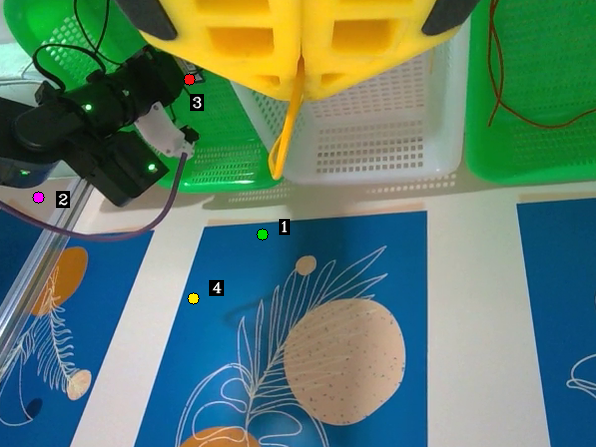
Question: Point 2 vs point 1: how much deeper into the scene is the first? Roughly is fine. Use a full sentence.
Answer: Subtracting the depth of point 1 from that of point 2 gives 0.19 meters.

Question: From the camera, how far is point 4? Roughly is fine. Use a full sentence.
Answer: The depth of point 4 is 0.68 meters.

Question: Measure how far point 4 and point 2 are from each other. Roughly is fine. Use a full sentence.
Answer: Measured point to point, point 4 and point 2 are 0.49 meters apart.

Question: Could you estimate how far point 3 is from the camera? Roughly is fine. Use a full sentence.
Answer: Measured from the camera, point 3 is 0.61 meters away.

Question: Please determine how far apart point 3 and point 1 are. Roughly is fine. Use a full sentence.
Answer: From point 3 to point 1 it is 0.28 meters.

